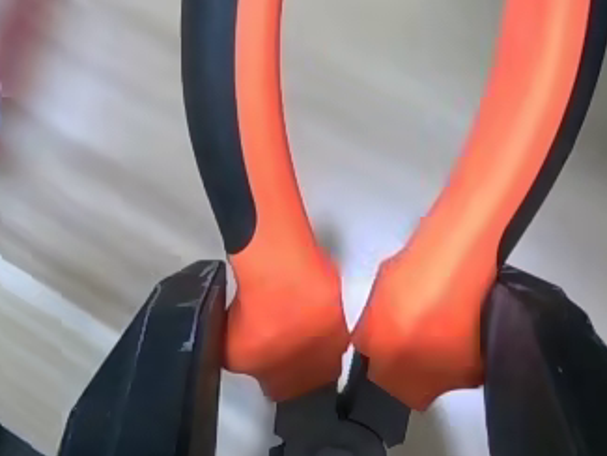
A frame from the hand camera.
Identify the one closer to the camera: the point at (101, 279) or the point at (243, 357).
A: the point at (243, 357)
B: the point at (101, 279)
A

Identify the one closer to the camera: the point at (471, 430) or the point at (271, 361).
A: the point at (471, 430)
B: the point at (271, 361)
B

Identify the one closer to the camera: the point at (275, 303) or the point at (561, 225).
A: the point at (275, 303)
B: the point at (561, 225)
A

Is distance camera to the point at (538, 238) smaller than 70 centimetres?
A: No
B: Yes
B

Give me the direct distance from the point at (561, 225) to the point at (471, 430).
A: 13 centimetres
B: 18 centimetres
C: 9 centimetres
C

